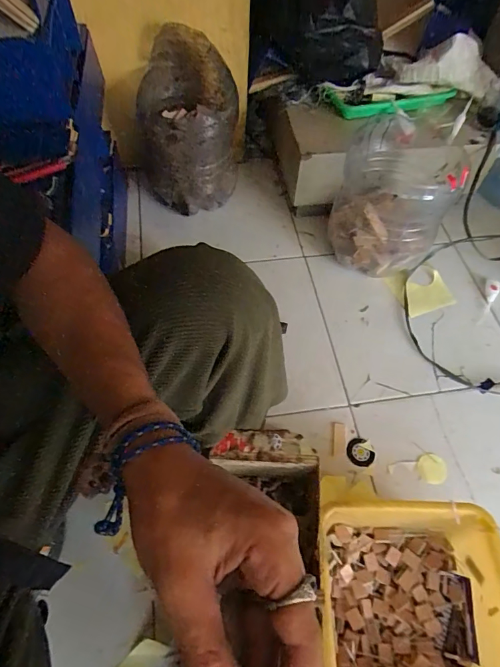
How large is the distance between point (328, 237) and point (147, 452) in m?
0.875

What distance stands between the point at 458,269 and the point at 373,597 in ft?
2.430

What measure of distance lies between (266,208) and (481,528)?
2.924 feet

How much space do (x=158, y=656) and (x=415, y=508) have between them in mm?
435

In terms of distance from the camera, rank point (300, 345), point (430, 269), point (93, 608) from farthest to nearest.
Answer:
1. point (430, 269)
2. point (300, 345)
3. point (93, 608)

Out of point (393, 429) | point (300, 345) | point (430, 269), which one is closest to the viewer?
point (393, 429)

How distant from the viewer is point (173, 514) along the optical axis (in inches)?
7.96

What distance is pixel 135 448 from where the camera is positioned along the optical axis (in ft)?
0.755

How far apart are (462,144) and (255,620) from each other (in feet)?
3.460

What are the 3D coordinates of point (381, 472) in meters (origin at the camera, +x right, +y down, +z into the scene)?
(0.240, 0.255, 0.760)

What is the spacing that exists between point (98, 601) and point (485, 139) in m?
1.187

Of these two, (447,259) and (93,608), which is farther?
(447,259)

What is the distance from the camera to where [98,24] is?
0.904 m

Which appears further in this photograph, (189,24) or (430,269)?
(430,269)

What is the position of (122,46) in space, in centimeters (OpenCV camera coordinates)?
(-27.9, -62.4, 90.6)

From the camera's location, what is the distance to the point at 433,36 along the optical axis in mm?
917

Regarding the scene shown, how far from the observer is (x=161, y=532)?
197mm

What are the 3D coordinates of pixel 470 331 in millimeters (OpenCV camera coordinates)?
(493, -4, 929)

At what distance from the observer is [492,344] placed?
0.909m

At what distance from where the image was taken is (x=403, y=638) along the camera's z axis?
0.600 meters

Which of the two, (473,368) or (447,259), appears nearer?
(473,368)

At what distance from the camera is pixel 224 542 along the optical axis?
196mm

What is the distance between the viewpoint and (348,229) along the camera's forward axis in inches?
36.81
